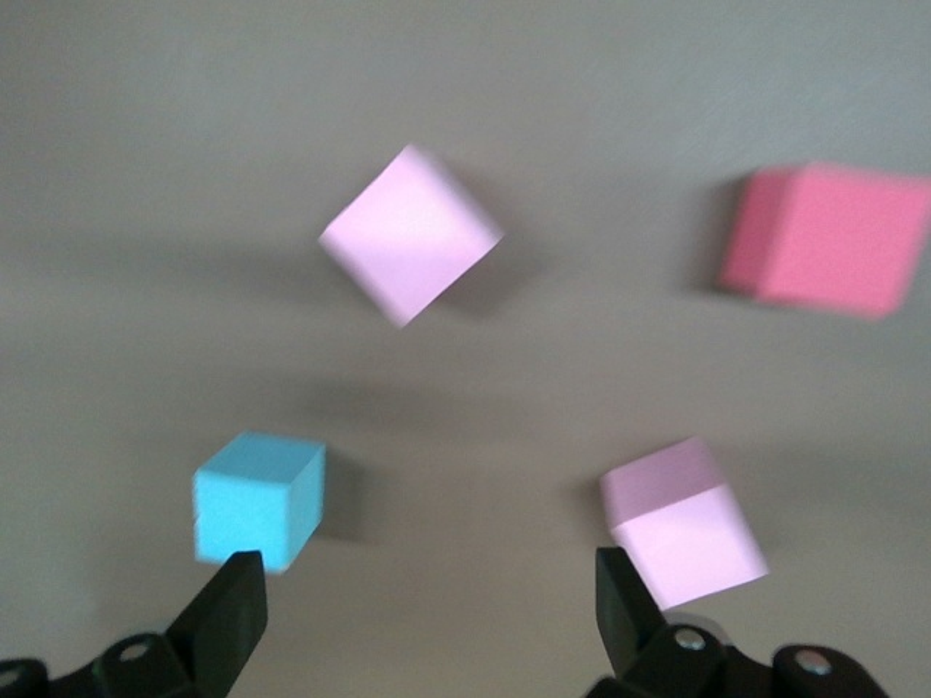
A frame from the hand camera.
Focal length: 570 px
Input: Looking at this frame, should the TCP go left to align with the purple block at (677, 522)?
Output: Nope
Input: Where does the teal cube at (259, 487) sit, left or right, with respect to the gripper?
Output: left
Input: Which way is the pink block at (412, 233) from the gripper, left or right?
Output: left
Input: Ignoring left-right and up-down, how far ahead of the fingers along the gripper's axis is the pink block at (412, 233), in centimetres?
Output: 11.7
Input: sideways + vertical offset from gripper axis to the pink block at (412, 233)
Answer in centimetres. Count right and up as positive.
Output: -1.5, 10.3
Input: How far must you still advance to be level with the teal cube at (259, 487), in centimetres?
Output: 15.9
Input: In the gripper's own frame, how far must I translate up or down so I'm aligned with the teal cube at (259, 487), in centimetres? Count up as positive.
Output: -3.8
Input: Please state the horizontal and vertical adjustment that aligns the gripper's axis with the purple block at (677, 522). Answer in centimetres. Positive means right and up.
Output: 12.2, -4.6
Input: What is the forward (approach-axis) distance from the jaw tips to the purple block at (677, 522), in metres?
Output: 0.128
